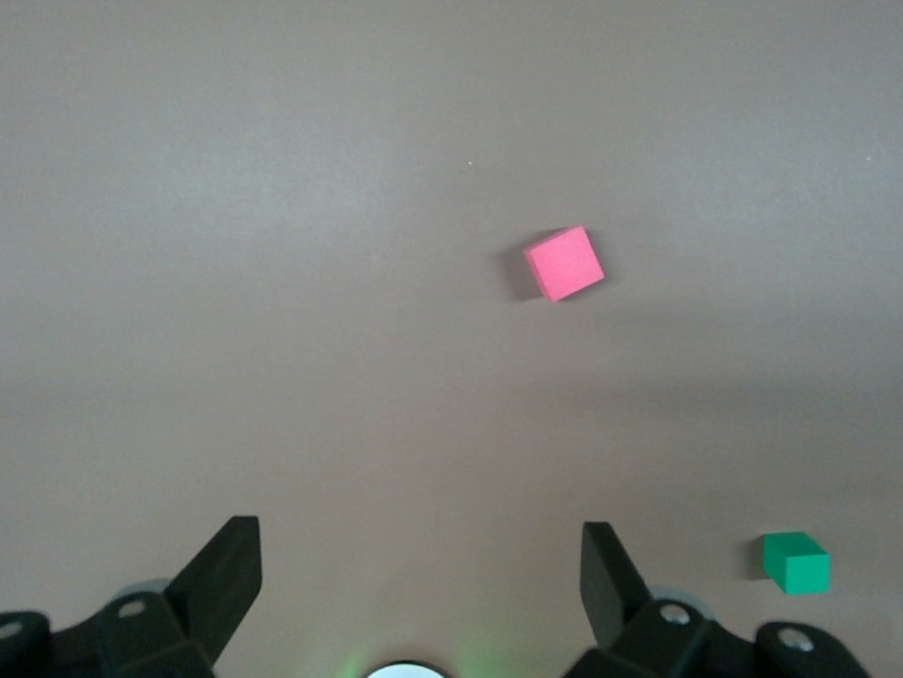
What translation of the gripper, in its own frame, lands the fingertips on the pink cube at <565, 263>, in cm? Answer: 12.2 cm right, 11.1 cm up and 41.0 cm forward from the fingertips.
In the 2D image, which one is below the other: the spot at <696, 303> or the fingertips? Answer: The fingertips appear below the spot at <696, 303> in the 2D image.
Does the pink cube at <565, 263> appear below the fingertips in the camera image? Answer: No.
